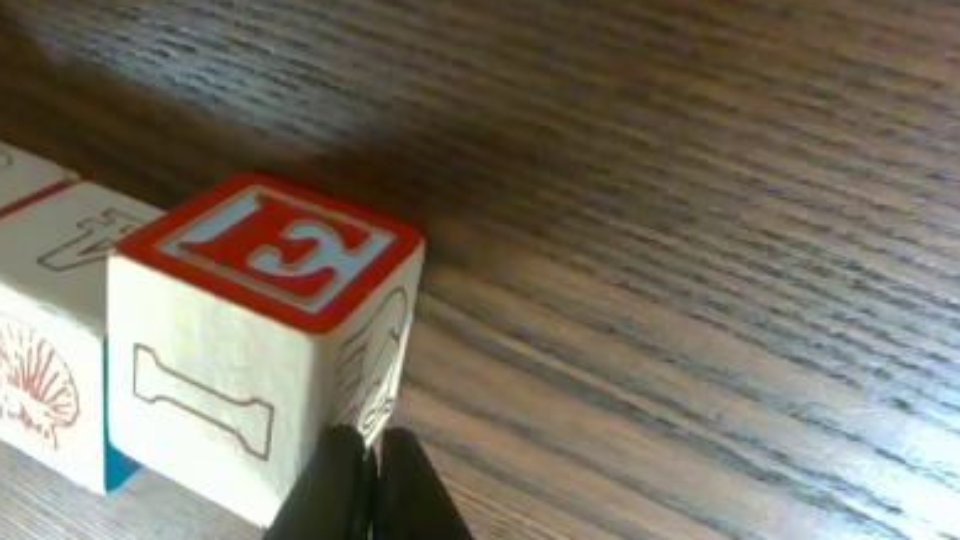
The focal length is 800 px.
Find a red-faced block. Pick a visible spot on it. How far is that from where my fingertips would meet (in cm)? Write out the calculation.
Where the fingertips would meet: pixel (363, 466), depth ≈ 9.5 cm
Red-faced block: pixel (265, 277), depth ≈ 9.6 cm
Ahead = object depth − fingertip depth = 9.6 − 9.5 = 0.1 cm
Right of the fingertips ≈ -1.2 cm
Down from the fingertips ≈ -2.2 cm
Straight-line distance = √(ahead² + right² + down²) = √(0.1² + (-1.2)² + (-2.2)²) = 2.5 cm
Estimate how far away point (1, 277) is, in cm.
10.8
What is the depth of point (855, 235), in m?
0.087
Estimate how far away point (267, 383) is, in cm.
9.1
